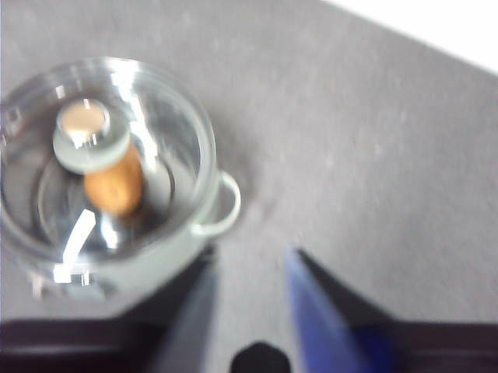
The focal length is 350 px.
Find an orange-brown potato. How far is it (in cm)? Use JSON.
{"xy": [114, 188], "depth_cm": 39.3}
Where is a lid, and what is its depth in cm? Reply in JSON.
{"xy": [73, 120], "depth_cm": 31.6}
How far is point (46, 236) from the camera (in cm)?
40.1
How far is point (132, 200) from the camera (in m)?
0.409
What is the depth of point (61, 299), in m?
0.433
